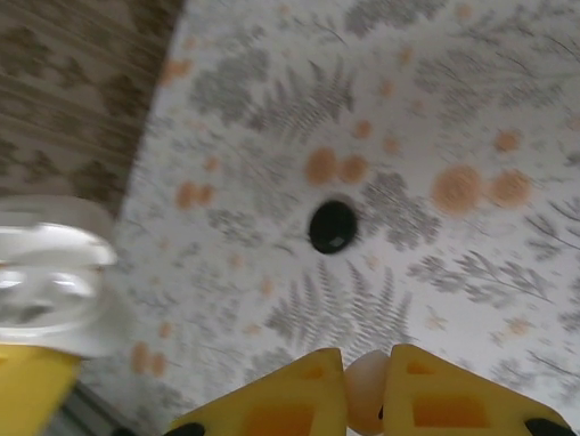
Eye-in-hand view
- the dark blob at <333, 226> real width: 4.5 centimetres.
